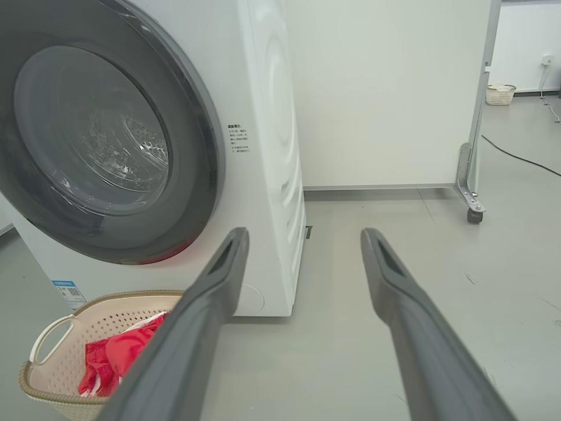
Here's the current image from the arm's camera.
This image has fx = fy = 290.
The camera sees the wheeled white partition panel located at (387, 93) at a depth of 943 mm.
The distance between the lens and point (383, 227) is 989 mm.
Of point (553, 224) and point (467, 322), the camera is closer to point (467, 322).
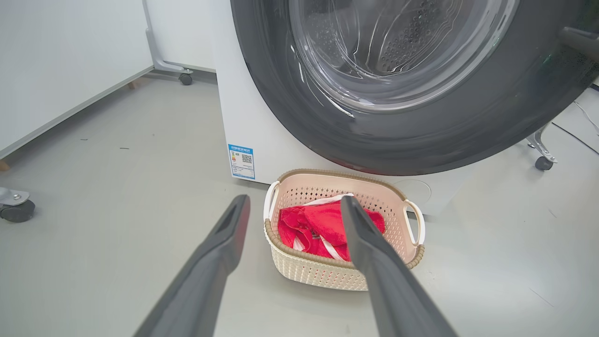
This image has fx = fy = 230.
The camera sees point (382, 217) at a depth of 519 mm.
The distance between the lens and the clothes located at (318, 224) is 458 mm.
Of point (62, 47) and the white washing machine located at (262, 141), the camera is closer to the white washing machine located at (262, 141).
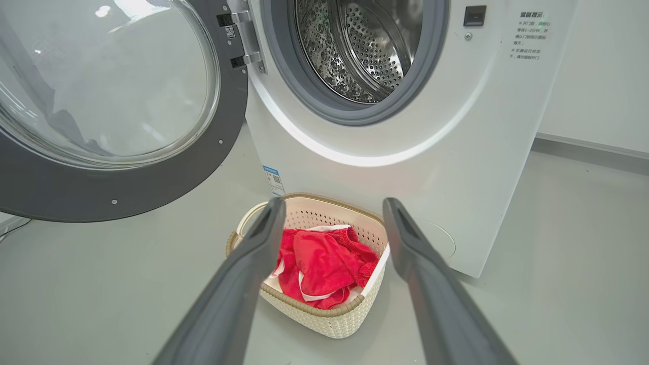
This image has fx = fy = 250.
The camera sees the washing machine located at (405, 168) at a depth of 435 mm.
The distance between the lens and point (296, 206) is 592 mm.
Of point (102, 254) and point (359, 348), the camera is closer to point (359, 348).
